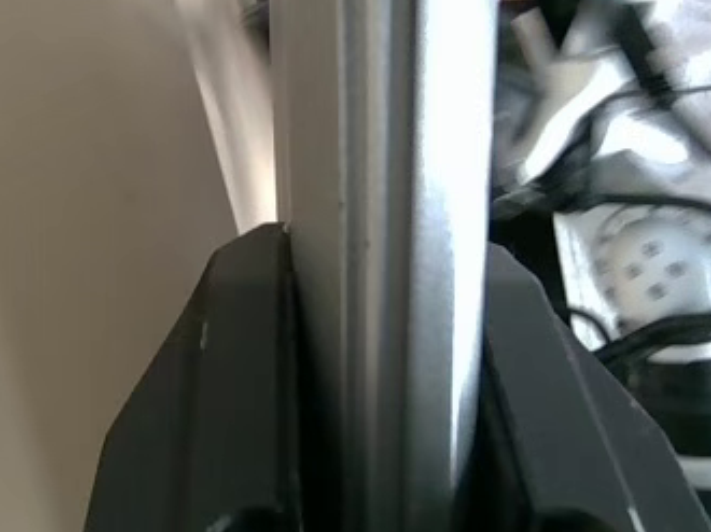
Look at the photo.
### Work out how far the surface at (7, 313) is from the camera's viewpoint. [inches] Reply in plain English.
Looking through the camera, the surface at (7, 313) is about 5.1 in away.

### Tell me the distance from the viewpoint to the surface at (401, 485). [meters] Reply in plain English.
In camera coordinates, the surface at (401, 485) has a depth of 0.065 m.

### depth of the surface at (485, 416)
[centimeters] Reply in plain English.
Relative to the camera, the surface at (485, 416) sits at a depth of 6.7 cm.

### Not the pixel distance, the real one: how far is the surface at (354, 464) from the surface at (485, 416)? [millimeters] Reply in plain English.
From the surface at (354, 464) to the surface at (485, 416) it is 11 mm.

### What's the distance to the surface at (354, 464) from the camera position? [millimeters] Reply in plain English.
The depth of the surface at (354, 464) is 66 mm.

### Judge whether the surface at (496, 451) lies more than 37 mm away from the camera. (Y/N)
Y

